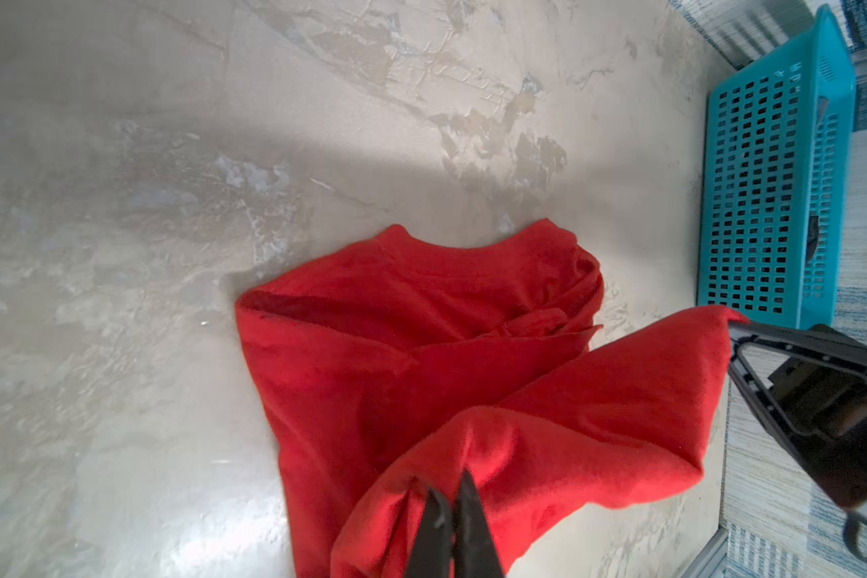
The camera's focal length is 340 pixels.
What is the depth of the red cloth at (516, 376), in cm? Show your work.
Physical size ≈ 24.9 cm
Opposite edges: (280, 449), (732, 311)
Apparent size = √((732 - 280)² + (449 - 311)²) = 473 px
Depth = focal length · physical size / apparent size = 340 · 24.9 / 473 = 17.9 cm
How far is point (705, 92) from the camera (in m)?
0.44
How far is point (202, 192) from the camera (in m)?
0.15
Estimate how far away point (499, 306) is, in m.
0.24
